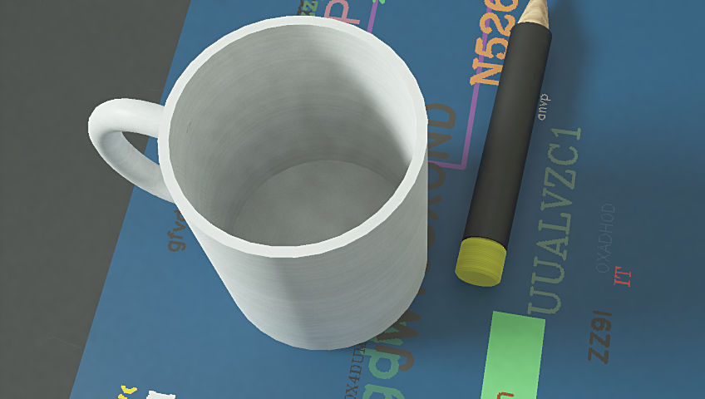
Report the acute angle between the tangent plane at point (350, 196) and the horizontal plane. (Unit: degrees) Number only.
0

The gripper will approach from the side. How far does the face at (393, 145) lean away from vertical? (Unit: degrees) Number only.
0

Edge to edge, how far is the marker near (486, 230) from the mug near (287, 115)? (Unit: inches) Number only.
0.4

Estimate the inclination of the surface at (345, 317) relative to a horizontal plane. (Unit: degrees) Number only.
90

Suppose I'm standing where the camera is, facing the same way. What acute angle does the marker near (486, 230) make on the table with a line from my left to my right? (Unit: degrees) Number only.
75

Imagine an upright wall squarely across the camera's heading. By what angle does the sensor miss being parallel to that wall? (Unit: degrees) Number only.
66

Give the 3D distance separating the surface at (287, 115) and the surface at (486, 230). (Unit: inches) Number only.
3.1

